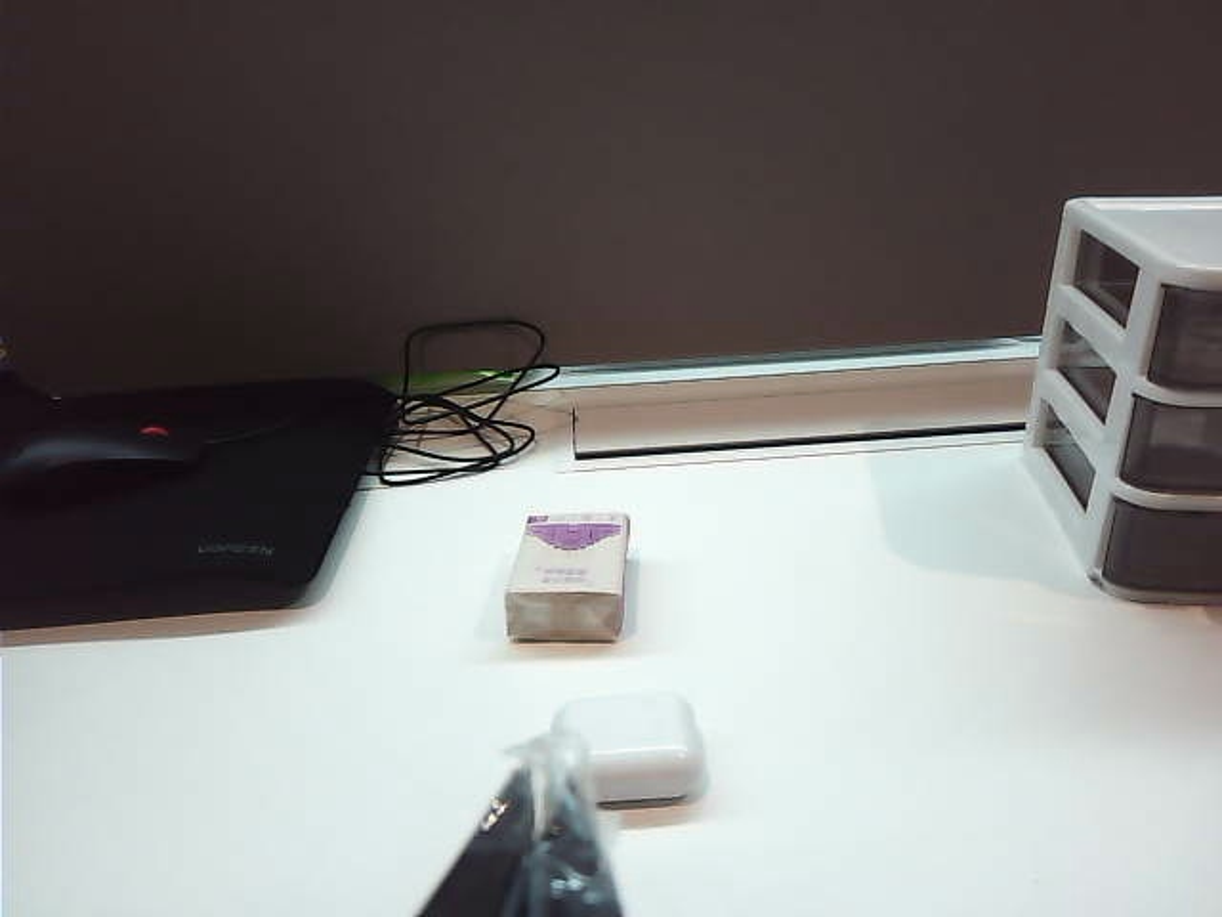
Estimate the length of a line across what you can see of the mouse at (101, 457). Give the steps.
Actual span ≈ 4.2 cm
Opposite edges: (100, 427), (104, 492)
Apparent span = sqrt((104 - 100)^2 + (492 - 427)^2) = 65 px
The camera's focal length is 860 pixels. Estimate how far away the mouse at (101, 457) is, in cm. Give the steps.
Depth = focal length * actual span / apparent span = 860 * 4.2 / 65 = 55.6 cm
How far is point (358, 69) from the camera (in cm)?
58.3
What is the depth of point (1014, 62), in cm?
59.5
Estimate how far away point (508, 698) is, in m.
0.370
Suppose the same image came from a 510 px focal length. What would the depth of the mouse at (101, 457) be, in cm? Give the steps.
Depth = focal length * actual span / apparent span = 510 * 4.2 / 65 = 33.0 cm
